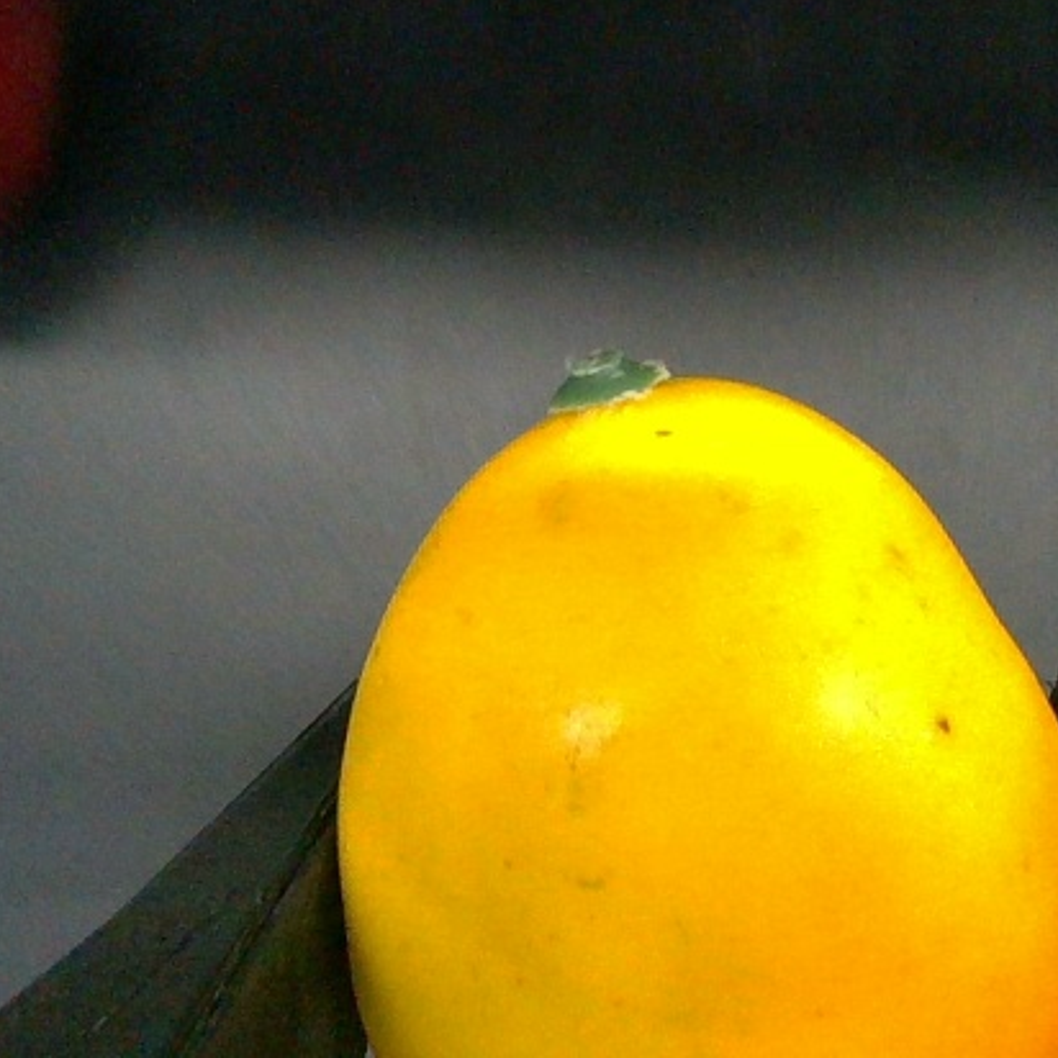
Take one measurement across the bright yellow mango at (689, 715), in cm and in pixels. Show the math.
Physical span ≈ 5.4 cm
Endpoints: (353, 715), (1054, 715)
Span in the image = 1054 − 353 = 701 px
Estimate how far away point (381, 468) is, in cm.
19.7
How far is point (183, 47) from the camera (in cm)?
19.7
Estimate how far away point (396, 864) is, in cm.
7.0
